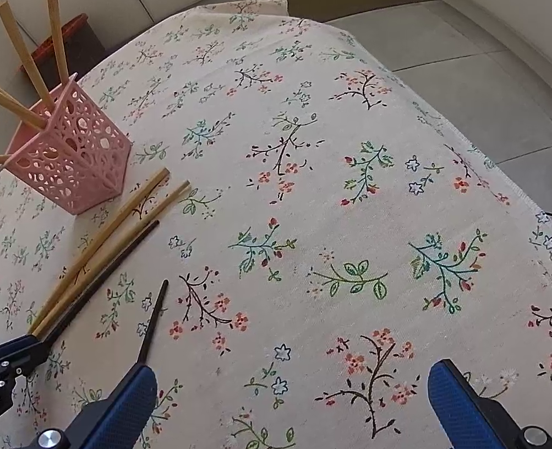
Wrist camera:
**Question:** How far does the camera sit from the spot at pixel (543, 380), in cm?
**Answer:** 12.0 centimetres

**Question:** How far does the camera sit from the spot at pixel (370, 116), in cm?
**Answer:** 23.6 centimetres

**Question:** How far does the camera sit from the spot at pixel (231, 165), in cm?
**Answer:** 25.3 centimetres

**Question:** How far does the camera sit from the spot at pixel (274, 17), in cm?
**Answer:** 36.4 centimetres

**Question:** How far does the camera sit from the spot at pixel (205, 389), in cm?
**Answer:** 17.6 centimetres

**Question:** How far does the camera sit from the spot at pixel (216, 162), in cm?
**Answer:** 26.0 centimetres

